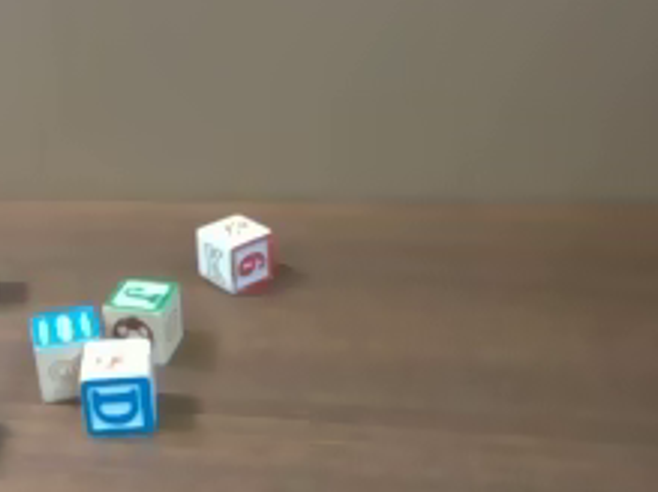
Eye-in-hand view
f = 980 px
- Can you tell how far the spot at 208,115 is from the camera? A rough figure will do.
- 62 cm
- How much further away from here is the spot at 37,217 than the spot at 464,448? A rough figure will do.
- 20 cm
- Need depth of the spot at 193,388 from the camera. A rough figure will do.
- 45 cm
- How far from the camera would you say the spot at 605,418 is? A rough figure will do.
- 43 cm
